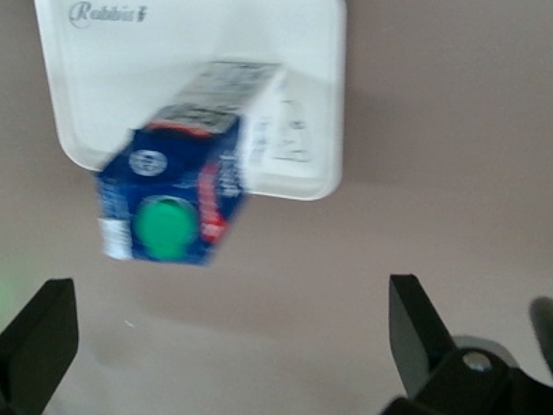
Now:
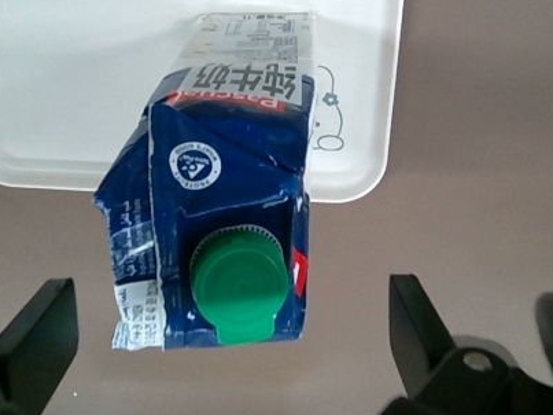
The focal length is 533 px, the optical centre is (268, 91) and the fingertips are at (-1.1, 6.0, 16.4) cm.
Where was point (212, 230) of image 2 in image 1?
[153, 198]
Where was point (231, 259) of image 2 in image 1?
[158, 213]
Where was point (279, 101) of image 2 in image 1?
[206, 130]
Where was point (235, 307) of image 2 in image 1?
[160, 238]
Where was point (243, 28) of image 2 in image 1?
[228, 75]
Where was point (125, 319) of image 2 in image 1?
[108, 238]
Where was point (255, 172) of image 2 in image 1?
[178, 169]
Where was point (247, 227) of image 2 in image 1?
[171, 198]
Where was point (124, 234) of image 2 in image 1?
[109, 195]
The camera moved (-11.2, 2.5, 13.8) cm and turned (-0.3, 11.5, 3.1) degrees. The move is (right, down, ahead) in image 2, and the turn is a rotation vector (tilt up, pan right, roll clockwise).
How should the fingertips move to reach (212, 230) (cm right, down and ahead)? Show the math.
In image 1: (153, 198)
Lens distortion: small
With the camera's turn undone = (153, 198) rotated by (0.3, -11.5, -3.1) degrees = (41, 212)
Shift in x = 41 - 212 = -171 px
Pixels from centre = 41 - 268 = -227 px
Depth = (focal length × move right - pixels from centre × move ahead) / shift = (533 × (-11.2) - (-227) × 13.8) / (-171) = (-5969.6 - (-3132.6)) / (-171) = -2837 / (-171) = 16.6 cm
Right of the camera = (x - centre x) × depth / focal length = (212 - 268) × 16.6 / 533 = -1.7 cm
Down from the camera = (y - centre y) × depth / focal length = (230 - 91) × 16.6 / 533 = 4.3 cm
From the fingertips = (right, down, depth) - fingertips = (-1.7, 4.3, 16.6) - (-1.1, 6.0, 16.4) = (-0.6, -1.7, 0.2) cm
Between the fingers? maybe
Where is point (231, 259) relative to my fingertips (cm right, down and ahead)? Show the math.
In image 1: (158, 213)
Lens distortion: small
With the camera's turn undone = (158, 213) rotated by (0.3, -11.5, -3.1) degrees = (48, 227)
Shift in x = 48 - 231 = -183 px
Pixels from centre = 48 - 268 = -220 px
Depth = (focal length × move right - pixels from centre × move ahead) / shift = (533 × (-11.2) - (-220) × 13.8) / (-183) = (-5969.6 - (-3036)) / (-183) = -2933.6 / (-183) = 16.0 cm
Right of the camera = (x - centre x) × depth / focal length = (231 - 268) × 16.0 / 533 = -1.1 cm
Down from the camera = (y - centre y) × depth / focal length = (259 - 91) × 16.0 / 533 = 5.0 cm
From the fingertips = (right, down, depth) - fingertips = (-1.1, 5.0, 16.0) - (-1.1, 6.0, 16.4) = (0.0, -1.0, -0.4) cm
Between the fingers? yes
